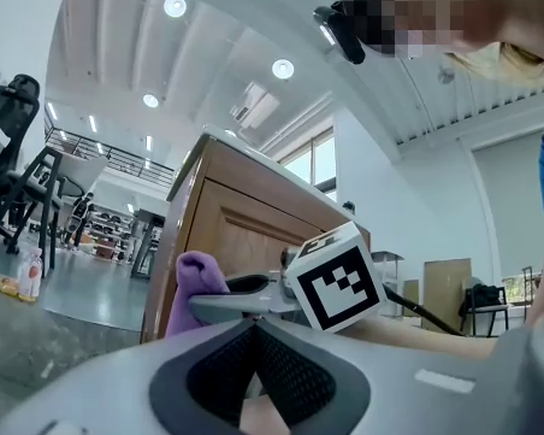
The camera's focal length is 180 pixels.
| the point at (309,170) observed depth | 16 feet |
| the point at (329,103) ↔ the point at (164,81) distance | 14 feet |
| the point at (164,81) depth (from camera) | 12 feet |
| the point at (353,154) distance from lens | 12 feet |
